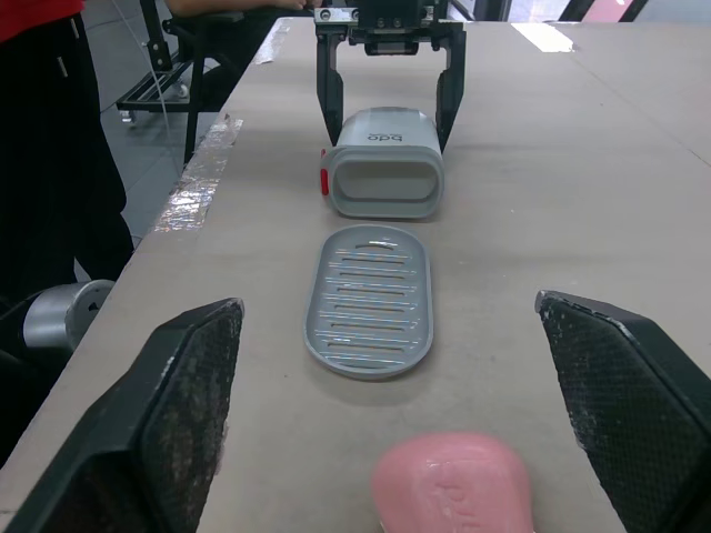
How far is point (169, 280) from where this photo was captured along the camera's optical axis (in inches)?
9.40

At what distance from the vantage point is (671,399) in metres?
0.060

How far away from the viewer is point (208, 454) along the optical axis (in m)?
0.077

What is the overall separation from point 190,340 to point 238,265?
0.179 m

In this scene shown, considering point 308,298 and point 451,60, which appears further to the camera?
point 451,60

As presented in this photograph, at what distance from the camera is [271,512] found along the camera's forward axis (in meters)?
0.148

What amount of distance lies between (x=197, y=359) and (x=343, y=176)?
0.696ft

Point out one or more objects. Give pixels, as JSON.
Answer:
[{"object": "person", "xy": [43, 167]}]

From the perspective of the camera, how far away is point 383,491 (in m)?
0.140

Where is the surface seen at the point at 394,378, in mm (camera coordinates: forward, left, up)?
(192, -15, -48)

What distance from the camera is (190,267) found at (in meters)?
0.246

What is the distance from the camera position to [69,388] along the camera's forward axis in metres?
0.187

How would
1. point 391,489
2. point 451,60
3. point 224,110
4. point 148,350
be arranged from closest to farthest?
point 148,350, point 391,489, point 451,60, point 224,110

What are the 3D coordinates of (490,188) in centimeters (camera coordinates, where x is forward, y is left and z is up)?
(31.5, -9.3, 5.8)

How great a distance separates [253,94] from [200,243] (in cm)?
24.4

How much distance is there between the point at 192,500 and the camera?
0.228 ft

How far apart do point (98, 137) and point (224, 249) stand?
0.707m

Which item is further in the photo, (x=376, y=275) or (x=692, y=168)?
(x=692, y=168)
